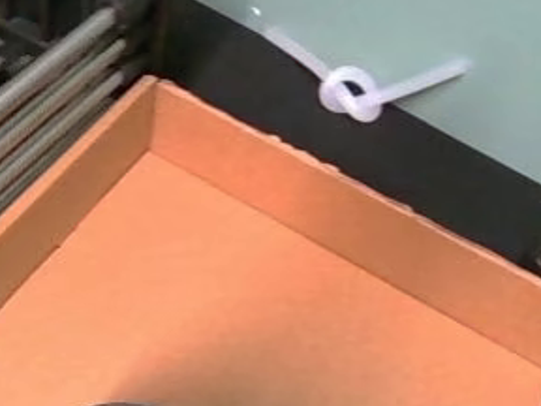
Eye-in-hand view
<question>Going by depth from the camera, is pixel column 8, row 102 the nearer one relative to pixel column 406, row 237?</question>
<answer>yes</answer>
